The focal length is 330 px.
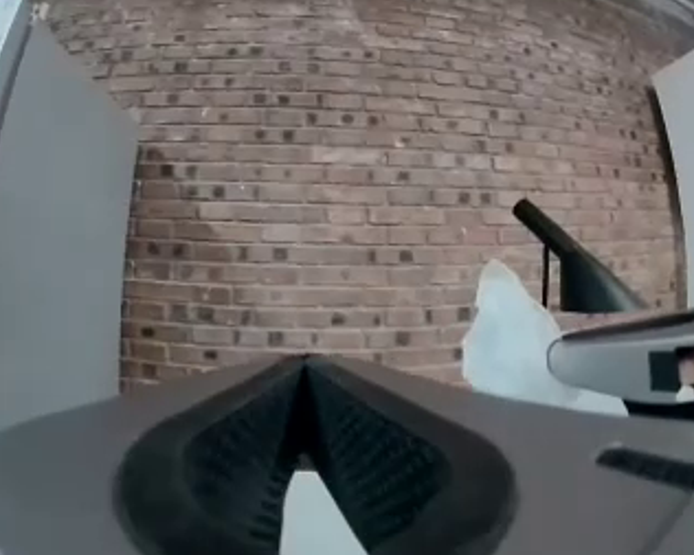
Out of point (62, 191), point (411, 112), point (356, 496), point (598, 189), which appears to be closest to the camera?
point (356, 496)

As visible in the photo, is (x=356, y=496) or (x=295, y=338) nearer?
(x=356, y=496)

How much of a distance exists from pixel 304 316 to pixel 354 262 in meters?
0.210

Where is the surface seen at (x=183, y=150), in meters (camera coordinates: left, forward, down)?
(0.482, 0.847, -0.364)

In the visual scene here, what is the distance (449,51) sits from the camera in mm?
982

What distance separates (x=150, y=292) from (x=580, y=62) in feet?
6.089

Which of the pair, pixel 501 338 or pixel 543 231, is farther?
pixel 543 231

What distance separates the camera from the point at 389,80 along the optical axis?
0.948m

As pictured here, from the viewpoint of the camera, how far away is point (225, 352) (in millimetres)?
904

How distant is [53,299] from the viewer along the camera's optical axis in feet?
1.616

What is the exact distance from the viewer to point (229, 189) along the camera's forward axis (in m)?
0.880

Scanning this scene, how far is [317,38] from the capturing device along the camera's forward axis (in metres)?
0.898

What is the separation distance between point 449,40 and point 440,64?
0.123 meters

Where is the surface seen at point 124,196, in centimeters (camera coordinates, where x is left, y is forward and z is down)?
(57.8, 72.4, -19.0)

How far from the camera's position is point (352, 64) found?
0.924m

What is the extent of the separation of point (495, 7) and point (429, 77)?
1.713 feet

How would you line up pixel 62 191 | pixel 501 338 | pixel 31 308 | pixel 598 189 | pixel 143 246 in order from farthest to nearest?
pixel 598 189, pixel 143 246, pixel 62 191, pixel 31 308, pixel 501 338

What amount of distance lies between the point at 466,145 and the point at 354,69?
44.5cm

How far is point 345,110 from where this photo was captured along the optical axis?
0.928m

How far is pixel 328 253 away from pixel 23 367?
0.754 meters

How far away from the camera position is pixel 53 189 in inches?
17.61

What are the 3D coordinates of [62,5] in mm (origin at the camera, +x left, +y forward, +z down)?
(1092, 704, -1001)

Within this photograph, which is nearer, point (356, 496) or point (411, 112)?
point (356, 496)
